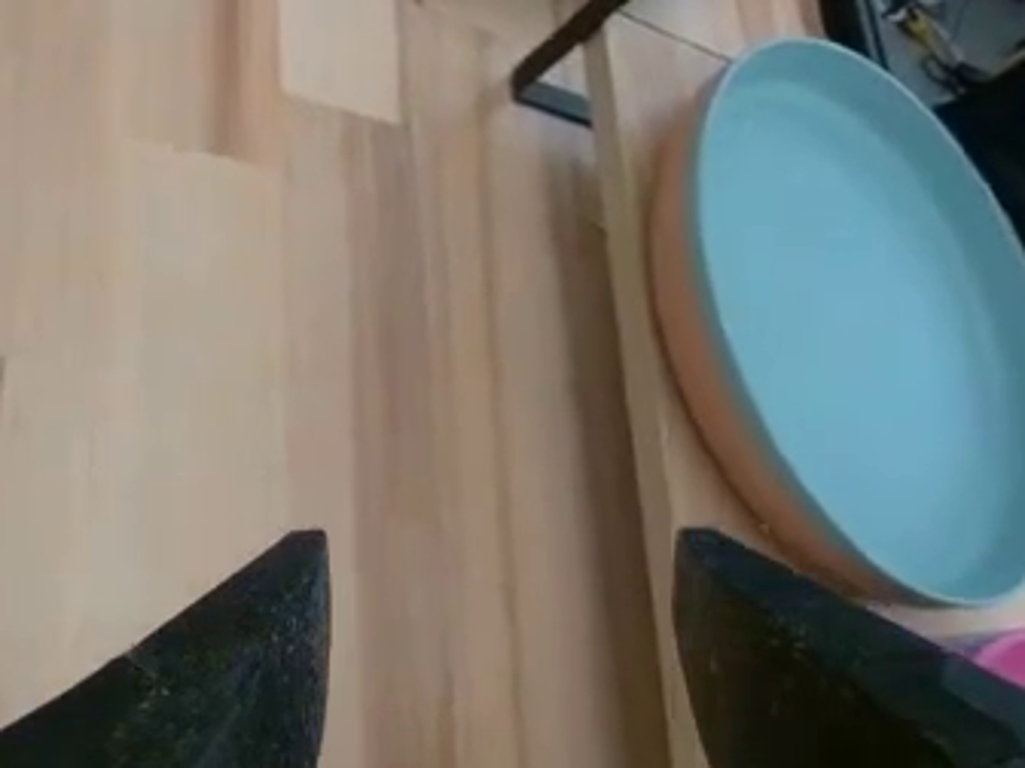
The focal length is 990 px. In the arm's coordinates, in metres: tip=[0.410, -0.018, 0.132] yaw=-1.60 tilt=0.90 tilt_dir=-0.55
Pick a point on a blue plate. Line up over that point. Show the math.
Blue plate: pixel (870, 300)
Going straight down, the gripper lands at: (132, 677)
Offset right in the image: about 0.209 m
Offset up in the image: about 0.126 m
Image right, in the arm's axes = (cos(yaw), sin(yaw)) = (cos(-1.60), sin(-1.60)) = (-0.029, -1.000)
Image up, in the arm's axes = (-sin(yaw), cos(yaw)) = (1.000, -0.029)
Move = offset right * image right + offset up * image up = 0.209 * (-0.029, -1.000) + 0.126 * (1.000, -0.029) = (0.120, -0.213) m
New position = tip + move = (0.410, -0.018) + (0.120, -0.213) = (0.530, -0.231) m
Distance to move = sqrt(0.120^2 + (-0.213)^2) = 0.244 m
Lined up before moving (within 0.02 m)? 0.244 >= 0.02, so no
